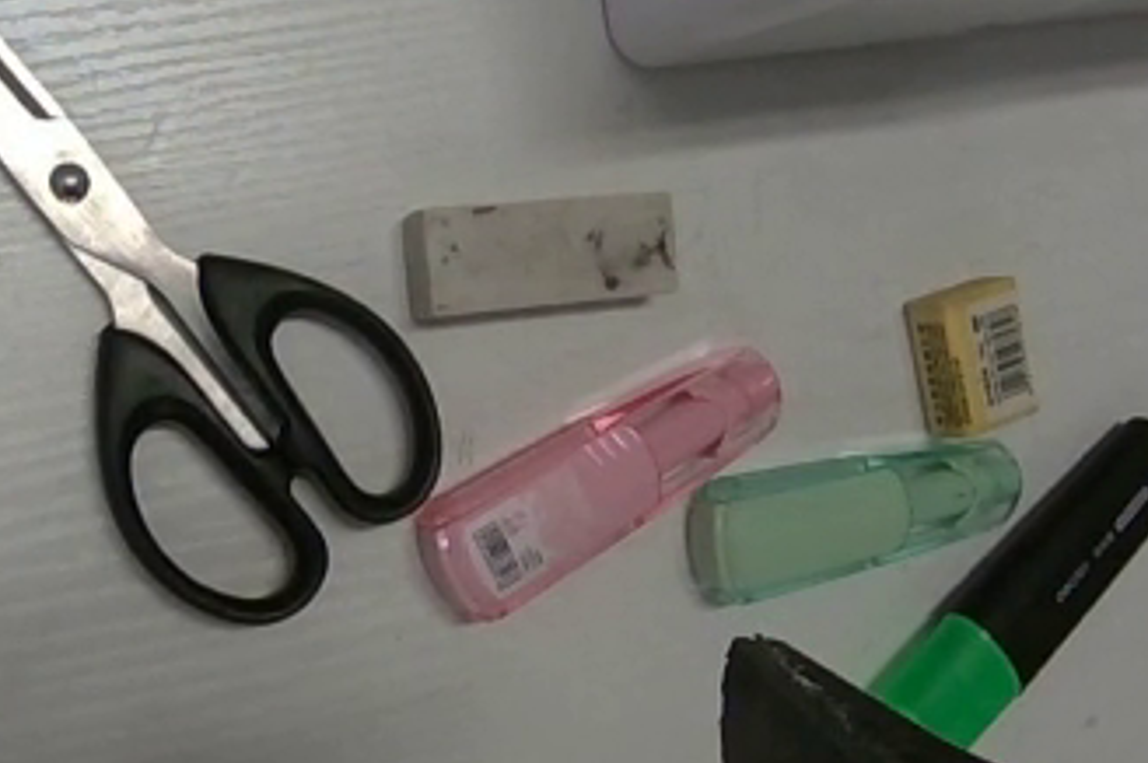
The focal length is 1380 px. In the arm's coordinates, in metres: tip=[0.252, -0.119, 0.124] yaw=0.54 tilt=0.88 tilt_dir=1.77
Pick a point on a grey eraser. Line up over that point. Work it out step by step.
Grey eraser: at (568, 253)
Going straight down, the gripper lands at: (131, 563)
Offset right in the picture ≈ 0.084 m
Offset up in the picture ≈ 0.058 m
Picture right, in the arm's axes = (cos(yaw), sin(yaw)) = (cos(0.54), sin(0.54)) = (0.858, 0.514)
Picture up, in the arm's axes = (-sin(yaw), cos(yaw)) = (-0.514, 0.858)
Move = offset right × picture right + offset up × picture up = 0.084 × (0.858, 0.514) + 0.058 × (-0.514, 0.858) = (0.042, 0.093) m
Target = tip + move = (0.252, -0.119) + (0.042, 0.093) = (0.294, -0.026) m
Distance to move = √(0.042² + 0.093²) = 0.102 m
Lined up before the move (within 0.02 m)? 0.102 ≥ 0.02, so no
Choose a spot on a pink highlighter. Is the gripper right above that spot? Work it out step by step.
Pink highlighter: at (537, 516)
Going straight down, the gripper lands at: (131, 563)
Offset right in the picture ≈ 0.078 m
Offset up in the picture ≈ 0.007 m
Picture right, in the arm's axes = (cos(yaw), sin(yaw)) = (cos(0.54), sin(0.54)) = (0.858, 0.514)
Picture up, in the arm's axes = (-sin(yaw), cos(yaw)) = (-0.514, 0.858)
Move = offset right × picture right + offset up × picture up = 0.078 × (0.858, 0.514) + 0.007 × (-0.514, 0.858) = (0.063, 0.046) m
Target = tip + move = (0.252, -0.119) + (0.063, 0.046) = (0.315, -0.073) m
Distance to move = √(0.063² + 0.046²) = 0.078 m
Lined up (within 0.02 m)? 0.078 ≥ 0.02, so no
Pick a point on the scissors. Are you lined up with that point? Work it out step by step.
Scissors: at (236, 404)
Going straight down, the gripper lands at: (131, 563)
Offset right in the picture ≈ 0.020 m
Offset up in the picture ≈ 0.029 m
Picture right, in the arm's axes = (cos(yaw), sin(yaw)) = (cos(0.54), sin(0.54)) = (0.858, 0.514)
Picture up, in the arm's axes = (-sin(yaw), cos(yaw)) = (-0.514, 0.858)
Move = offset right × picture right + offset up × picture up = 0.020 × (0.858, 0.514) + 0.029 × (-0.514, 0.858) = (0.002, 0.035) m
Target = tip + move = (0.252, -0.119) + (0.002, 0.035) = (0.254, -0.084) m
Distance to move = √(0.002² + 0.035²) = 0.035 m
Lined up (within 0.02 m)? 0.035 ≥ 0.02, so no
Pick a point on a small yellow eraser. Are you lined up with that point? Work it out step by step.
Small yellow eraser: at (964, 327)
Going straight down, the gripper lands at: (131, 563)
Offset right in the picture ≈ 0.182 m
Offset up in the picture ≈ 0.047 m
Picture right, in the arm's axes = (cos(yaw), sin(yaw)) = (cos(0.54), sin(0.54)) = (0.858, 0.514)
Picture up, in the arm's axes = (-sin(yaw), cos(yaw)) = (-0.514, 0.858)
Move = offset right × picture right + offset up × picture up = 0.182 × (0.858, 0.514) + 0.047 × (-0.514, 0.858) = (0.132, 0.134) m
Target = tip + move = (0.252, -0.119) + (0.132, 0.134) = (0.384, 0.015) m
Distance to move = √(0.132² + 0.134²) = 0.188 m
Lined up (within 0.02 m)? 0.188 ≥ 0.02, so no
